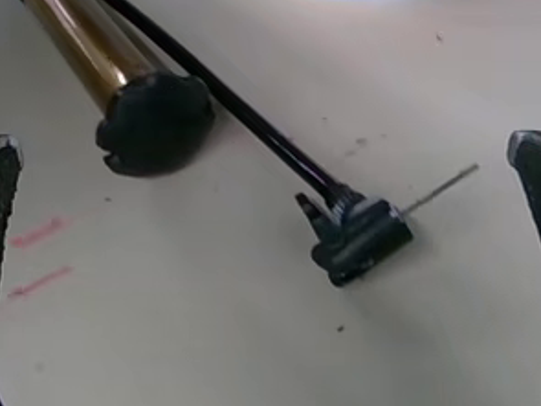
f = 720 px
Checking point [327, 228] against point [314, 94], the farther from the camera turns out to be point [314, 94].
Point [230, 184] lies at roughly 27cm from the camera.
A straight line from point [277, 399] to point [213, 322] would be 3cm long.
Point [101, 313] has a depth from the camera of 24cm.
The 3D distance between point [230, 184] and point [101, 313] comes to 7cm.
